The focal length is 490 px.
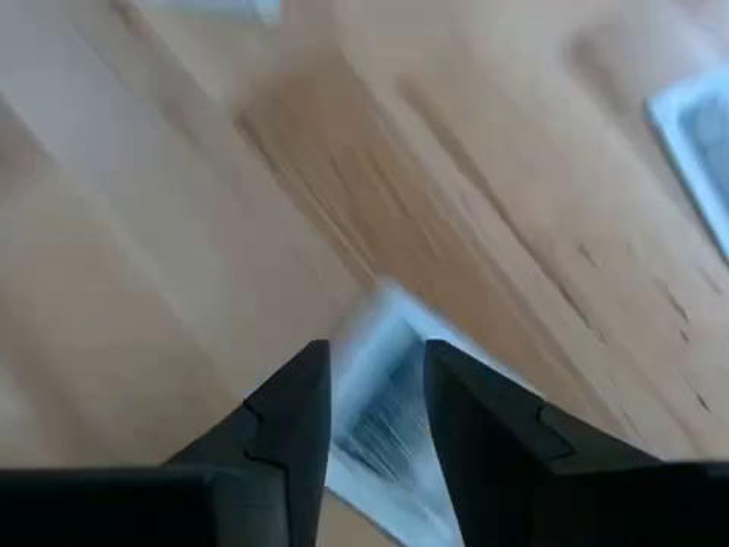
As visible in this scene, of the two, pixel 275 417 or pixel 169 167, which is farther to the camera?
pixel 169 167

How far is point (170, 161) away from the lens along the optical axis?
124 millimetres

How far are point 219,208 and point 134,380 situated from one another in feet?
0.157

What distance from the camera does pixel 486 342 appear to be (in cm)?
12.9

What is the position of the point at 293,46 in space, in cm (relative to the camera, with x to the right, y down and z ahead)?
(-1.9, -6.1, 13.1)

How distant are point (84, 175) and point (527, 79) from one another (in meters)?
0.121

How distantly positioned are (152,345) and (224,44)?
8.1 cm

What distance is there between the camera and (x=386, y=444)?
0.123 meters

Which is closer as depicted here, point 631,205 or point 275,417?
point 275,417

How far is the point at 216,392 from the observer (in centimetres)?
12.0

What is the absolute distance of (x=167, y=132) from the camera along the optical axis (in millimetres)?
125

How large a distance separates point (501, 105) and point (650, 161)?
0.145 ft

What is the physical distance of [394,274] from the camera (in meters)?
0.128

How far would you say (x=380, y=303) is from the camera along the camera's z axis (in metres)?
0.127

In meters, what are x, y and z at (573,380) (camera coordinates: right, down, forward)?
(0.054, 0.028, 0.131)

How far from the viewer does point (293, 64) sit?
130 millimetres

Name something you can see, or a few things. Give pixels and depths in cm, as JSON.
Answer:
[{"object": "white square packet", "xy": [377, 398], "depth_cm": 12.4}]
